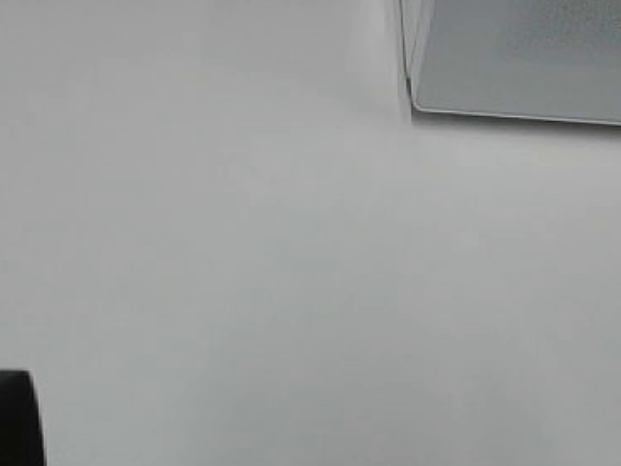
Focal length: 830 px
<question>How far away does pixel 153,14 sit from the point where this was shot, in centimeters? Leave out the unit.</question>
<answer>55.8</answer>
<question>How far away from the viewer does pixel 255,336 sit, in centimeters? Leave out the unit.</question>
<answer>39.2</answer>
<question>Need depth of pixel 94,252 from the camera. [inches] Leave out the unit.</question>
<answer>16.6</answer>
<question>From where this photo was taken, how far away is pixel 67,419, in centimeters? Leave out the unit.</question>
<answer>36.2</answer>
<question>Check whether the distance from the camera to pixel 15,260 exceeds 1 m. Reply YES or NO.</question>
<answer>NO.</answer>
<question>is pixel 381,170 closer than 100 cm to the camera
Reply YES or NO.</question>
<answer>YES.</answer>
